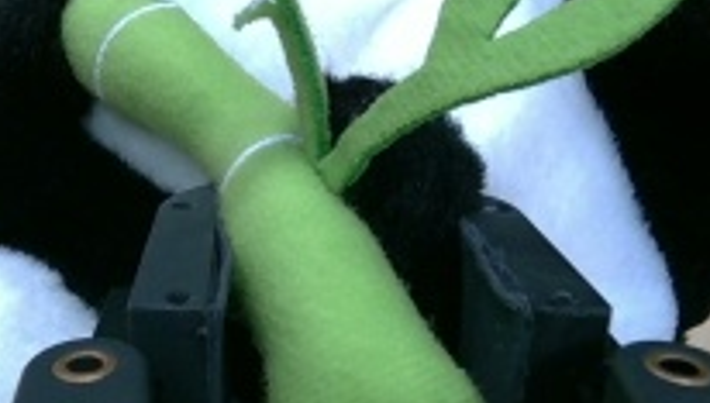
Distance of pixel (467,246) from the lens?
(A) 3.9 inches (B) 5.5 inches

A

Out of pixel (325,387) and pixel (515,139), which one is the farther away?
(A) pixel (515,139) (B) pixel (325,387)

A

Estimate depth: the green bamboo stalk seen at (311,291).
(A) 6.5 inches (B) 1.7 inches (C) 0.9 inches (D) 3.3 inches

D

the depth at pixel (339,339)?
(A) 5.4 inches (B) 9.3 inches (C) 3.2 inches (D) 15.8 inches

C

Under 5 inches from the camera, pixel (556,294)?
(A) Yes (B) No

A

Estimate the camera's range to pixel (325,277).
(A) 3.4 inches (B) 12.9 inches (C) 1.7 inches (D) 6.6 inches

A

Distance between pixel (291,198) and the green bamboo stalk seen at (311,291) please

0.6 inches

